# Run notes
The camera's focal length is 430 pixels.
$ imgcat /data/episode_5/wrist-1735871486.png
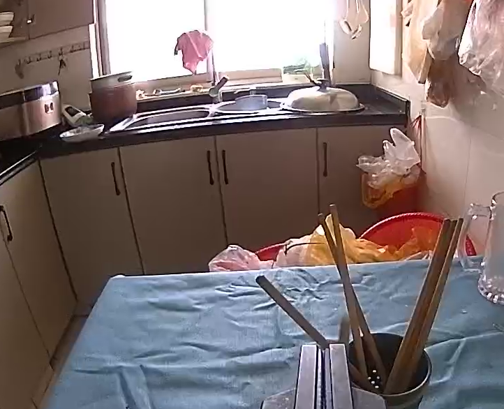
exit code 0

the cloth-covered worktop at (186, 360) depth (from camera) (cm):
51.0
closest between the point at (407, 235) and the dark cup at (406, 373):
dark cup at (406, 373)
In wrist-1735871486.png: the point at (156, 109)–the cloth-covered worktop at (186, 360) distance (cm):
169.3
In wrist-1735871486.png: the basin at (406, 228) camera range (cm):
107.2
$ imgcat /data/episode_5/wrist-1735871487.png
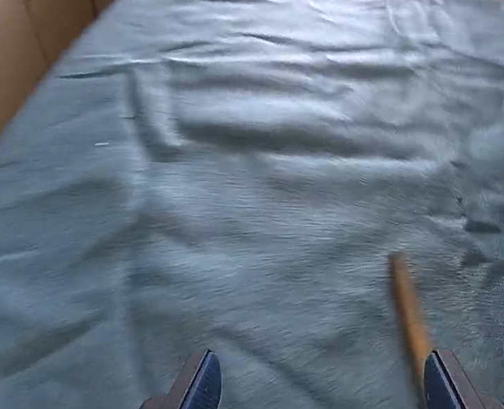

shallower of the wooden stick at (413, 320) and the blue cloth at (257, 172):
wooden stick
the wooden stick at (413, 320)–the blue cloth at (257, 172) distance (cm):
11.1
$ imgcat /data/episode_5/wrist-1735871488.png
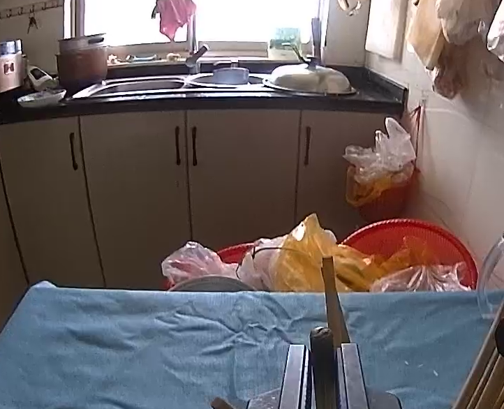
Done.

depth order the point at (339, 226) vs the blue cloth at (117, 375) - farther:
point at (339, 226)
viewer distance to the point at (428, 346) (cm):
43.5
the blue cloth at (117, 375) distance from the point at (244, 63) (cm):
159.5
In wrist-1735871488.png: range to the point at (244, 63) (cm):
179.0
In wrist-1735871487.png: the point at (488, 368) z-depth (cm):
14.6
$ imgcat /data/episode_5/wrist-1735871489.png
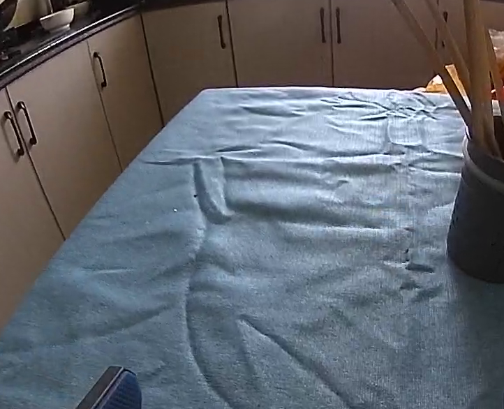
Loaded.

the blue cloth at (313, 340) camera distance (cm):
26.4
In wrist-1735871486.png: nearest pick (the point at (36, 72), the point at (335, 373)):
point at (335, 373)
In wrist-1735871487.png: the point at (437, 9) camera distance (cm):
36.3
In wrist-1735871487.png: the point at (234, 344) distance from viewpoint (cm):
16.7
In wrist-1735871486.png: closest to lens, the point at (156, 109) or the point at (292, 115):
point at (292, 115)
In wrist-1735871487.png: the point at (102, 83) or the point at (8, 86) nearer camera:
point at (102, 83)
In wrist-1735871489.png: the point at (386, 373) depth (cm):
23.4
